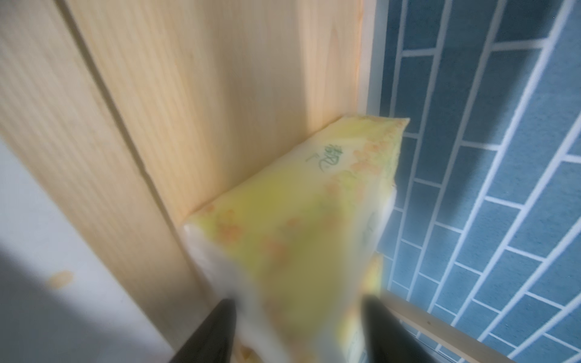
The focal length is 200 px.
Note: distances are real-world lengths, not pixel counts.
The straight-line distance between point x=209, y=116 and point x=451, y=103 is 11 inches.
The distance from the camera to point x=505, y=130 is 9 inches.
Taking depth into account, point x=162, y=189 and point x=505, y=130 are 13 inches apart.
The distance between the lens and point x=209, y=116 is 3 inches.
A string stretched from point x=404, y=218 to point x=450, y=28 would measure 9 inches.
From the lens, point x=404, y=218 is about 13 inches away.
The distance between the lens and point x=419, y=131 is 11 inches.
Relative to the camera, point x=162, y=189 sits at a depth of 3 inches.
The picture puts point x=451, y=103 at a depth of 9 inches.
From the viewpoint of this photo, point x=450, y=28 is 9 inches away.
